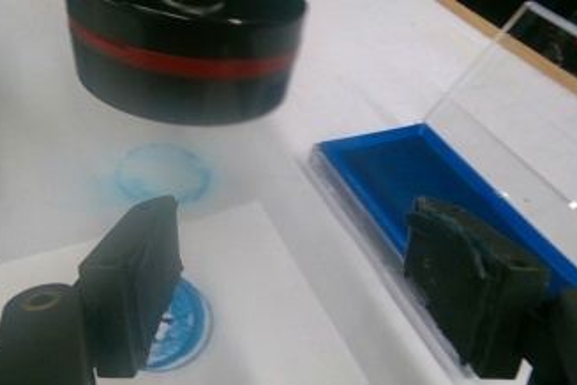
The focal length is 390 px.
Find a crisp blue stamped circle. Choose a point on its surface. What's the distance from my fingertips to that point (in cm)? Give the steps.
Where the fingertips would meet: pixel (292, 234), depth ≈ 11.2 cm
Crisp blue stamped circle: pixel (180, 329), depth ≈ 15.3 cm
Forward = object depth - fingertip depth = 15.3 - 11.2 = 4.1 cm
Right of the fingertips ≈ -4.1 cm
Down from the fingertips ≈ 4.0 cm
Total distance = √(forward² + right² + down²) = √(4.1² + (-4.1)² + 4.0²) = 7.0 cm
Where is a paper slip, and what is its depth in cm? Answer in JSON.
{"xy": [242, 292], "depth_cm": 16.8}
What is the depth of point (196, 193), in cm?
19.9
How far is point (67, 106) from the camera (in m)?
0.225
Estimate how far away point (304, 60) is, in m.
0.308
